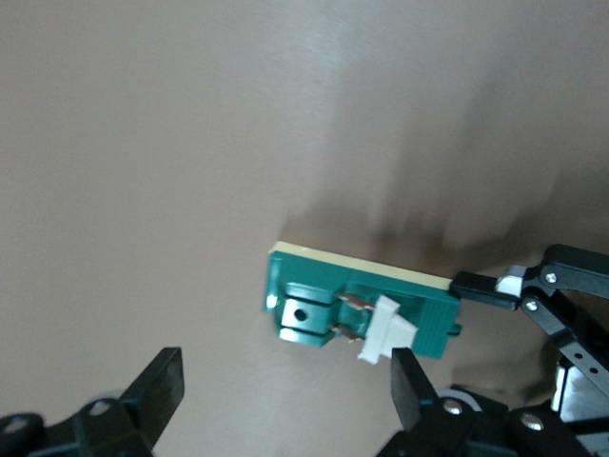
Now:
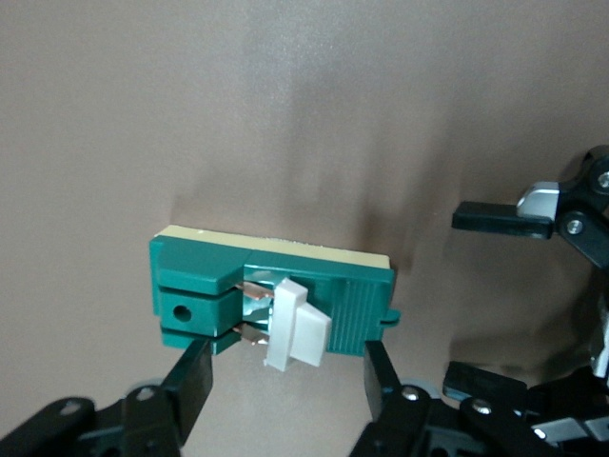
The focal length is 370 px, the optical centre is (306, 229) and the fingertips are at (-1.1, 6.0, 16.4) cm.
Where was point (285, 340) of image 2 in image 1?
[379, 341]
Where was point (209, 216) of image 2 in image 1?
[312, 236]
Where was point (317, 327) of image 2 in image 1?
[406, 334]
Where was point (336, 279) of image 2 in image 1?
[418, 298]
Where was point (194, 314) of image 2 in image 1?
[309, 316]
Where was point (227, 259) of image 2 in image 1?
[335, 275]
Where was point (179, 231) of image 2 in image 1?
[288, 248]
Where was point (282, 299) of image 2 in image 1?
[381, 311]
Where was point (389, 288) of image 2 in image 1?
[457, 308]
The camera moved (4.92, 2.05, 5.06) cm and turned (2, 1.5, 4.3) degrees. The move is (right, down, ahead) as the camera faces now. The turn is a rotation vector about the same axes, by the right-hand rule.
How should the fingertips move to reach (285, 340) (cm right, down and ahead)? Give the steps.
In image 1: (379, 341)
Lens distortion: small
Corrected for the turn = (379, 341) rotated by (-2, -1.5, -4.3) degrees = (378, 349)
Parallax in x = 378 - 285 = 93 px
Pixels from centre = 378 - 306 = 72 px
Depth = (focal length * move right - pixels from centre * move ahead) / parallax = (370 * 4.92 - 72 * 5.06) / 93 = (1820.4 - 364.32) / 93 = 1456.08 / 93 = 15.7 cm
Right of the camera = (x - centre x) * depth / focal length = (285 - 306) * 15.7 / 370 = -0.9 cm
Down from the camera = (y - centre y) * depth / focal length = (340 - 229) * 15.7 / 370 = 4.7 cm
From the fingertips = (right, down, depth) - fingertips = (-0.9, 4.7, 15.7) - (-1.1, 6.0, 16.4) = (0.2, -1.3, -0.7) cm
Between the fingers? maybe
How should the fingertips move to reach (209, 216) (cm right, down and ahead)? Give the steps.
In image 1: (312, 236)
Lens distortion: small
Corrected for the turn = (312, 236) rotated by (-2, -1.5, -4.3) degrees = (303, 249)
Parallax in x = 303 - 209 = 94 px
Pixels from centre = 303 - 306 = -3 px
Depth = (focal length * move right - pixels from centre * move ahead) / parallax = (370 * 4.92 - (-3) * 5.06) / 94 = (1820.4 - (-15.18)) / 94 = 1835.58 / 94 = 19.5 cm
Right of the camera = (x - centre x) * depth / focal length = (209 - 306) * 19.5 / 370 = -5.1 cm
Down from the camera = (y - centre y) * depth / focal length = (216 - 229) * 19.5 / 370 = -0.7 cm
From the fingertips = (right, down, depth) - fingertips = (-5.1, -0.7, 19.5) - (-1.1, 6.0, 16.4) = (-4.0, -6.7, 3.1) cm
Between the fingers? no
